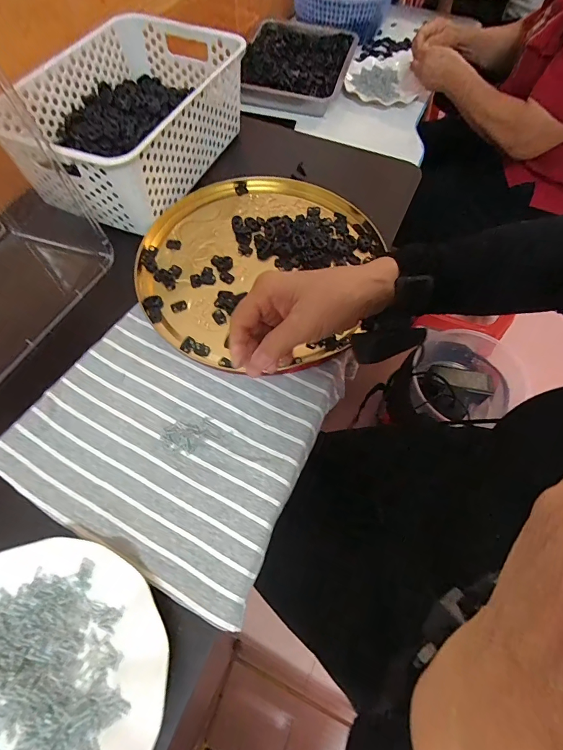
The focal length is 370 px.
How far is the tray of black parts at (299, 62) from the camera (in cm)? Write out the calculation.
Opposite edges: (242, 59), (344, 79)
Actual size ≈ 23.9 cm
Size in the image = √((344 - 242)² + (79 - 59)²) = 104 px
Depth = focal length · actual size / size in the image = 370 · 23.9 / 104 = 85.0 cm
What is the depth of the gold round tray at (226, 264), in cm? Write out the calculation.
Opposite edges: (135, 254), (386, 254)
Actual size ≈ 30.7 cm
Size in the image = 386 - 135 = 251 px
Depth = focal length · actual size / size in the image = 370 · 30.7 / 251 = 45.3 cm
